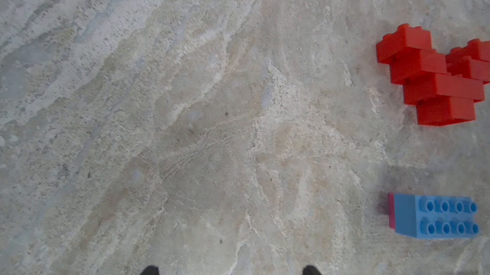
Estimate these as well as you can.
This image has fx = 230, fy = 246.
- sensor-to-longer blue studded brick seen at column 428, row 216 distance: 0.185 metres
